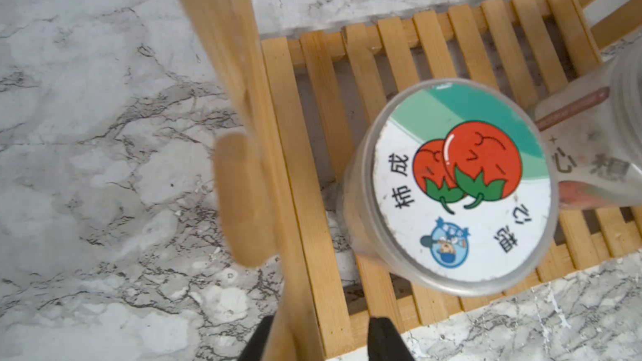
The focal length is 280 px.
Find the true width of the jar at <447, 206>. I'd estimate 3.1 inches.
So how far away from us is the jar at <447, 206> in this picture? Roughly 4.1 inches.
